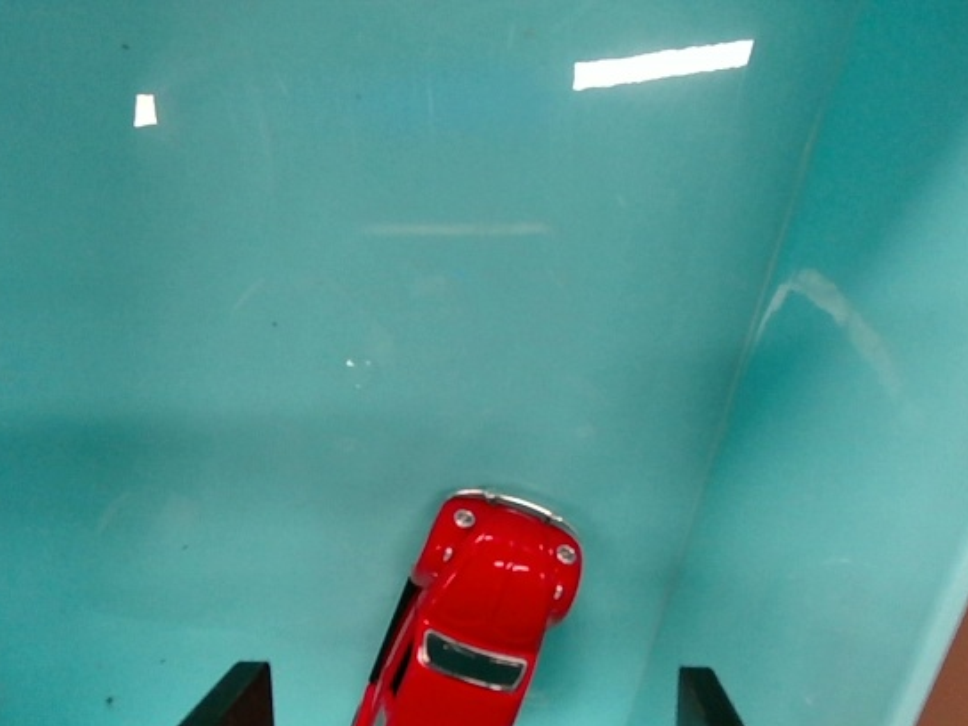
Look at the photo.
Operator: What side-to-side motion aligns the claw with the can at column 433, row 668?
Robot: Can't see any can.
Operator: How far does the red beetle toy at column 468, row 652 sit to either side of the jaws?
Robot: 0.5 centimeters left.
